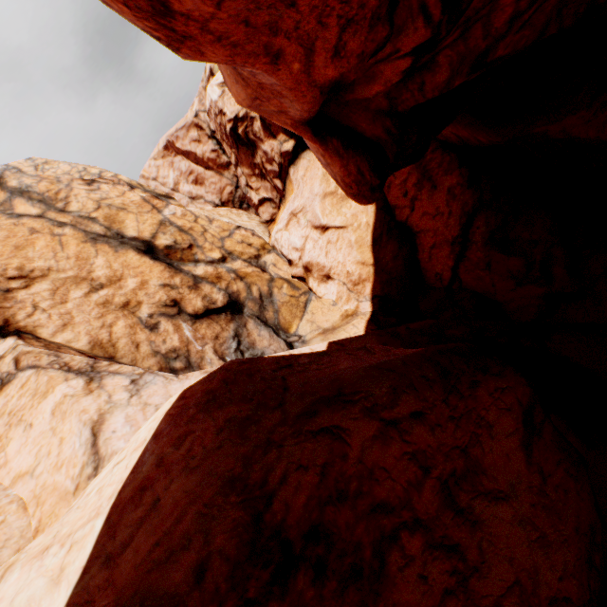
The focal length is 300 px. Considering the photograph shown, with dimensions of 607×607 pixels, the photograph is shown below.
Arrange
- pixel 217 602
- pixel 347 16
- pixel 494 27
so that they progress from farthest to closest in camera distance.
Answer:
pixel 494 27 → pixel 347 16 → pixel 217 602

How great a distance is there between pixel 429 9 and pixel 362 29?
2.67ft

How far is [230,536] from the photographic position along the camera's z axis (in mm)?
1330

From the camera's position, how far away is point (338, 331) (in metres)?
16.6

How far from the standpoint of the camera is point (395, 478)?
1.70 meters

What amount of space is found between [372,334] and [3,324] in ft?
41.9

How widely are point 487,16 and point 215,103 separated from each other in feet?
72.0

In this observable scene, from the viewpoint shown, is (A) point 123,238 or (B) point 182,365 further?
(A) point 123,238

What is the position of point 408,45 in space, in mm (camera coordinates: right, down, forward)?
(1396, -3430, 4043)

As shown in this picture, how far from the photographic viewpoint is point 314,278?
1822 centimetres

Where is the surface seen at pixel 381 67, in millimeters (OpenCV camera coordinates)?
(1235, -3719, 4789)

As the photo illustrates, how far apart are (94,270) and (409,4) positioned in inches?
590

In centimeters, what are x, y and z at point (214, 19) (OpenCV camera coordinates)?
(-77, -245, 262)

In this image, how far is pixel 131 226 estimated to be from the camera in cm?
1597

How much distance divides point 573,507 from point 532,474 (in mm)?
479

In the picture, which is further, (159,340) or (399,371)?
(159,340)

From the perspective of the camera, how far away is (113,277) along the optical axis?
14008 millimetres

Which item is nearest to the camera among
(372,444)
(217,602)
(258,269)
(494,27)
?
(217,602)

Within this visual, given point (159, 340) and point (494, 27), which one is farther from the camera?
point (159, 340)

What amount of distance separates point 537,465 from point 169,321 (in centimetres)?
1441

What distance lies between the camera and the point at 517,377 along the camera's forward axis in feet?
7.47

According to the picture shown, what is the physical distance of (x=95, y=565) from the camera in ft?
4.93

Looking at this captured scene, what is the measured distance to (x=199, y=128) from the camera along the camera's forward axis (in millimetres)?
29391
